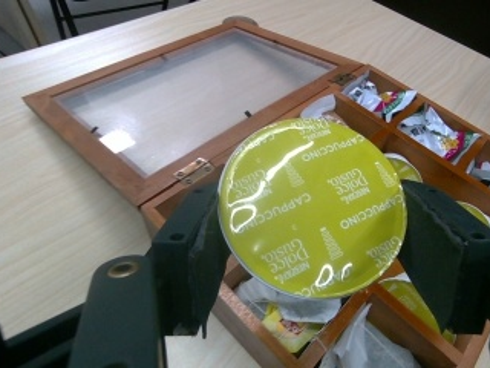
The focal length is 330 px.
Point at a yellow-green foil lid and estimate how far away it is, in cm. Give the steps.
Pixel: (313, 210)
Edge pixels: (219, 208), (405, 208)
Span in the image = 405 - 219 = 186 px
Actual span ≈ 5.2 cm
Depth = focal length · actual span / span in the image = 330 · 5.2 / 186 = 9.2 cm
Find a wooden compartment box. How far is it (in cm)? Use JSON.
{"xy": [184, 121], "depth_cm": 31.7}
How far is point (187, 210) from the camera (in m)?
0.083
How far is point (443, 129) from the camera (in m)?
0.299
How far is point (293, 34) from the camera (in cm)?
45.9
